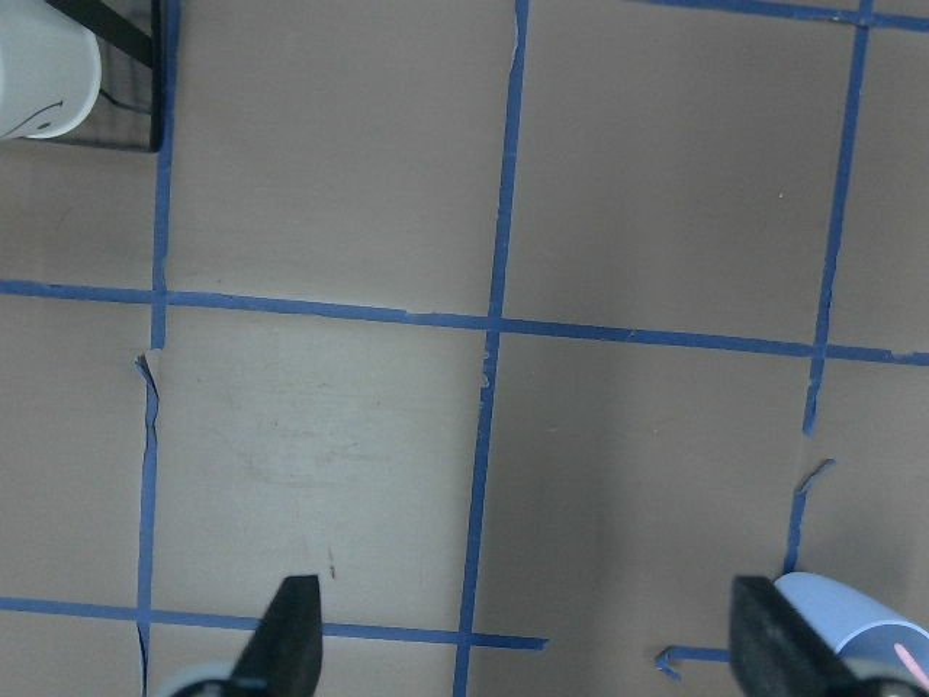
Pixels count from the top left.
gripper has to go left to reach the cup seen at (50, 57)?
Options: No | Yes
Yes
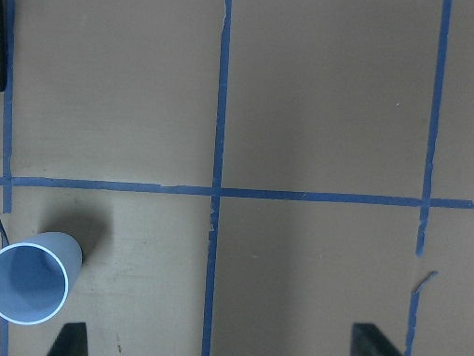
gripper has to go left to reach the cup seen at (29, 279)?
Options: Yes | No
Yes
